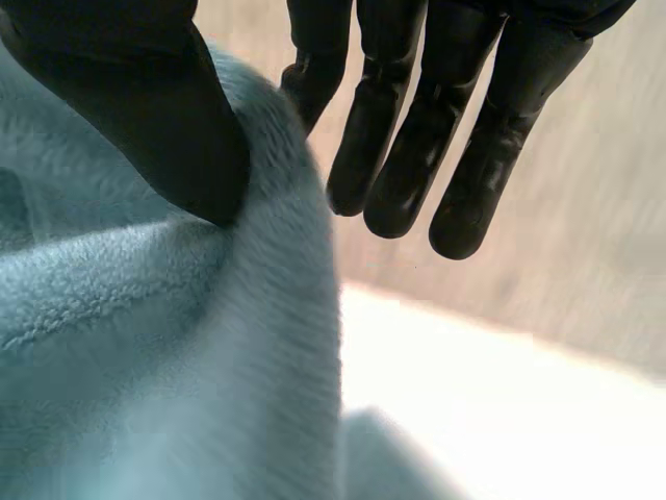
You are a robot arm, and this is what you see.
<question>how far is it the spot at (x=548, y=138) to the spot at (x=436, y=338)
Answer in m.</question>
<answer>0.287</answer>
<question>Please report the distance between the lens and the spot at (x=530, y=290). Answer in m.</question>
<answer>0.553</answer>
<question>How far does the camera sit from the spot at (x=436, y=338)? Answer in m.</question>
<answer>0.509</answer>
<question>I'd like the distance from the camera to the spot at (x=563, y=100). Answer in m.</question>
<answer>0.495</answer>
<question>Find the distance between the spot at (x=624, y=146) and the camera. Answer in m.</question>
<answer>0.475</answer>
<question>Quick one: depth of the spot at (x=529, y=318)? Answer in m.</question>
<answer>0.560</answer>
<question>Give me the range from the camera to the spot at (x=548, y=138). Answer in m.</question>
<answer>0.509</answer>
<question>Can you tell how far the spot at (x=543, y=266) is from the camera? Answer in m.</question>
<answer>0.540</answer>
